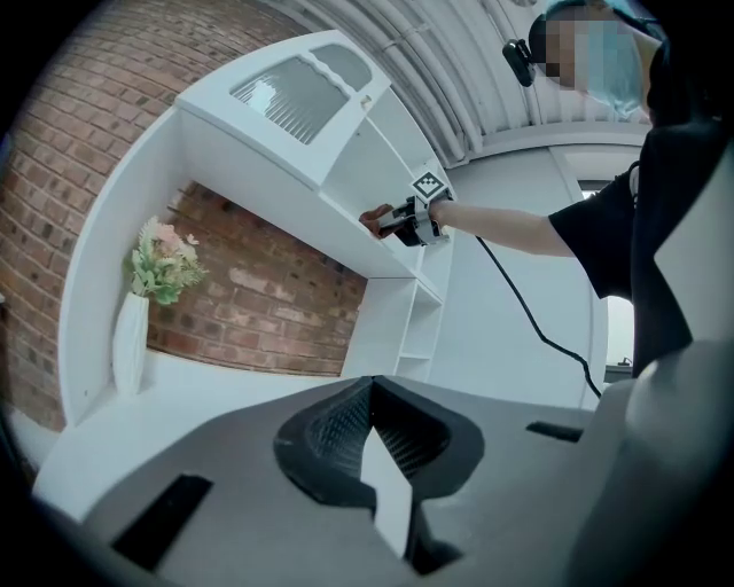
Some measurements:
### So which is further, pixel 411,323 or pixel 290,404?
1. pixel 290,404
2. pixel 411,323
2.

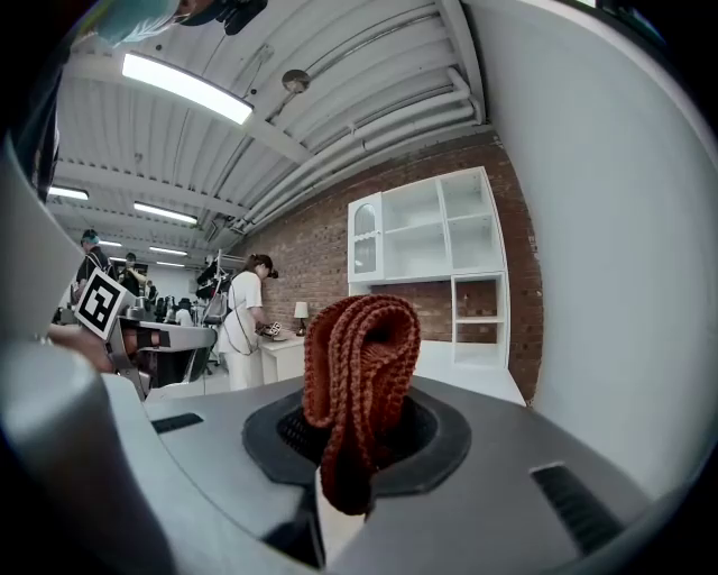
### So which is further, pixel 287,365 or pixel 221,242?
1. pixel 287,365
2. pixel 221,242
2.

